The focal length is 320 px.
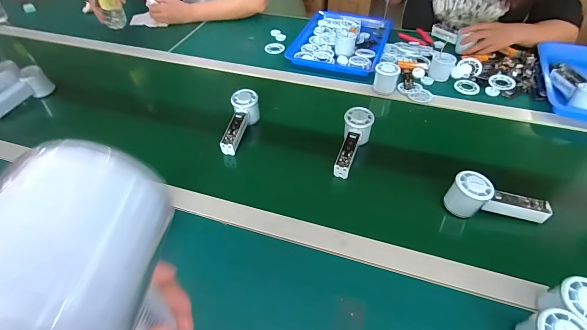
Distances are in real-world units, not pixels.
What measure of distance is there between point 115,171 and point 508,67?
97.6 cm

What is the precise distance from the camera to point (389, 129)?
0.829 meters

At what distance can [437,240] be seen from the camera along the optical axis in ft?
1.799

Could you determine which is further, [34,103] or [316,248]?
[34,103]

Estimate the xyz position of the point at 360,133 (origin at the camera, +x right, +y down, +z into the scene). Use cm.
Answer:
(13.0, -6.2, 62.2)

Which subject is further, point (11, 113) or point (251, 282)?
point (11, 113)

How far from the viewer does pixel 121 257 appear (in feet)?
0.352

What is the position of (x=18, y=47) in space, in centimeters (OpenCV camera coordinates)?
(-107.5, -46.0, 124.3)

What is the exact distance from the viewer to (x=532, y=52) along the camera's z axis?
0.861 metres

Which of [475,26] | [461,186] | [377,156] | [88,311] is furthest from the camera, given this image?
[475,26]

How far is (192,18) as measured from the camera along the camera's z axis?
106.7 centimetres

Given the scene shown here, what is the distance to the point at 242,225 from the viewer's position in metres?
0.412

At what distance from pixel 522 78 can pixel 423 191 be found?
47.5cm

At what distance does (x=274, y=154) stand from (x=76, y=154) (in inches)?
26.56

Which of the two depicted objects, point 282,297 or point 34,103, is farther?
point 34,103

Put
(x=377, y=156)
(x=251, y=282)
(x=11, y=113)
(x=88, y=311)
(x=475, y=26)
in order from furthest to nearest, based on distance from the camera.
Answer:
(x=475, y=26) > (x=11, y=113) > (x=377, y=156) > (x=251, y=282) > (x=88, y=311)

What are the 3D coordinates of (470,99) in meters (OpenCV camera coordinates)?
(0.425, -0.157, 0.764)

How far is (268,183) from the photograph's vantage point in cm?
80.5

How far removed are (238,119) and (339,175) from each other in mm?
241

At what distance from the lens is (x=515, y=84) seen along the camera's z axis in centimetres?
77.6

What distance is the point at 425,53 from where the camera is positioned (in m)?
0.879

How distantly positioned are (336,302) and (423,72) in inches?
25.11

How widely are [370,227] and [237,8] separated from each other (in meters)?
0.848
